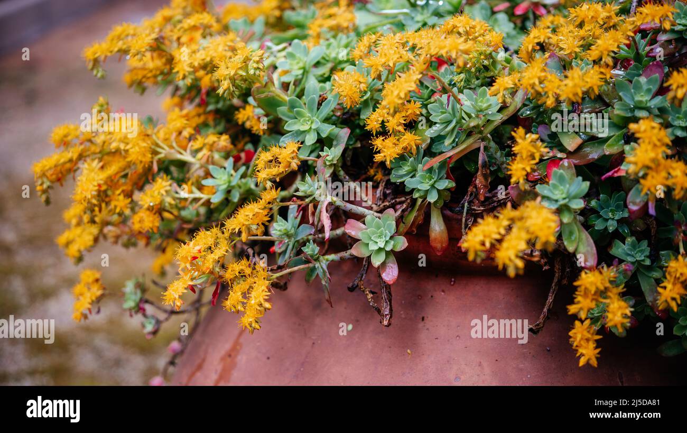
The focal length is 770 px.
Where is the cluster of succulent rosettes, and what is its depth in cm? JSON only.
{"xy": [378, 242], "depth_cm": 52.5}
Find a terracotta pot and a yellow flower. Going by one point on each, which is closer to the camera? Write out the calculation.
Terracotta pot: at (412, 333), depth: about 56.1 cm
Yellow flower: at (515, 240), depth: about 44.5 cm
Comparison: 44.5 < 56.1
Closer to the camera: yellow flower
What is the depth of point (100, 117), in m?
0.634
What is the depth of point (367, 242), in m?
0.532
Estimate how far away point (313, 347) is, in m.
0.589
